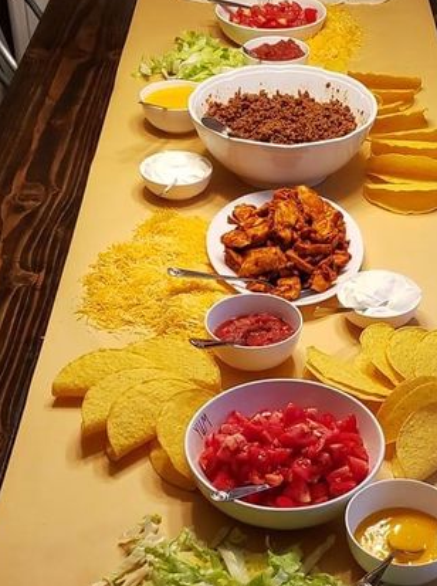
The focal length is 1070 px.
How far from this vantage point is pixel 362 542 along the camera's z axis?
1.15 meters

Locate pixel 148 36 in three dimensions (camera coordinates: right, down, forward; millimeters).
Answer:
(-156, -579, 2528)

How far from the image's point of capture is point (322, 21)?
2.51 meters

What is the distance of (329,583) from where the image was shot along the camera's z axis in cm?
111

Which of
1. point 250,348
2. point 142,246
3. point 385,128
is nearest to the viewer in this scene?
point 250,348

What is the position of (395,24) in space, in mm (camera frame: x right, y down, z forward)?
(417, -626, 2562)

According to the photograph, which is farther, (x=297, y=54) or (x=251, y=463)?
(x=297, y=54)

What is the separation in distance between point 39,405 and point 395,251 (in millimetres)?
658

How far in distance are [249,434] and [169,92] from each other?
1.10 metres

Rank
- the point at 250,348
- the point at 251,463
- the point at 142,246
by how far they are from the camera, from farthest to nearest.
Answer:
1. the point at 142,246
2. the point at 250,348
3. the point at 251,463

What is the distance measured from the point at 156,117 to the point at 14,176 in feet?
0.98

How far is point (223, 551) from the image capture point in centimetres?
117

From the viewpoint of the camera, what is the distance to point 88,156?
80.7 inches

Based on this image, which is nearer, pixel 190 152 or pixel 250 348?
pixel 250 348

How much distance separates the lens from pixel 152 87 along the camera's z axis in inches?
86.9

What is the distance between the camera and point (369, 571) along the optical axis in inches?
44.0

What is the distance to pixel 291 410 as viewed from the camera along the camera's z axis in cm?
128

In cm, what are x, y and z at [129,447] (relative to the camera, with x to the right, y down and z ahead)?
(-11, 19, 132)

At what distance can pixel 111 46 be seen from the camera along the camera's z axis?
8.15ft

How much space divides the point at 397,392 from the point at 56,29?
1535 millimetres

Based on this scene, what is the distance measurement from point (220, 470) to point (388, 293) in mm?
477

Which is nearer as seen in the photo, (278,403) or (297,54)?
(278,403)

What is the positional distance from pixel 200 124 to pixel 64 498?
2.79 feet
